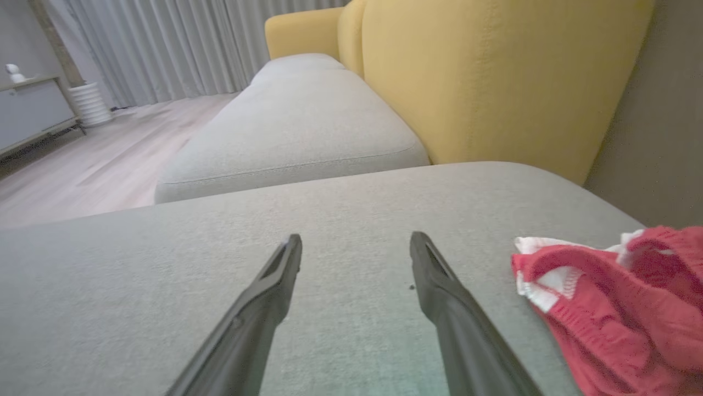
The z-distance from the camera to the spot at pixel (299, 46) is 238.4 centimeters.
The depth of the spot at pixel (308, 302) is 18.7 centimeters.
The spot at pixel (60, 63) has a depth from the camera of 229.2 centimeters.
